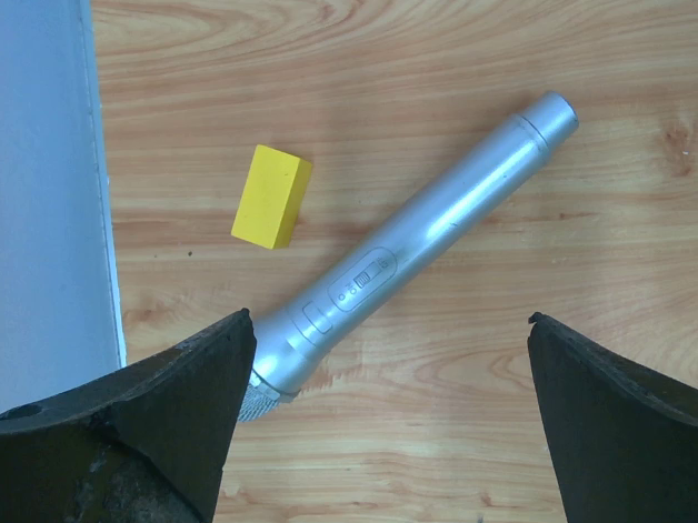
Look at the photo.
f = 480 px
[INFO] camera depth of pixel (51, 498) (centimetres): 6.4
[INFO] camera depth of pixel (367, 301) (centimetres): 23.9
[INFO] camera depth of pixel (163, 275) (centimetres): 29.8
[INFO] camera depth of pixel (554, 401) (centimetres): 12.1
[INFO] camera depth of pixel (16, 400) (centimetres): 26.9
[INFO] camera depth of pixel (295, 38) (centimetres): 27.0
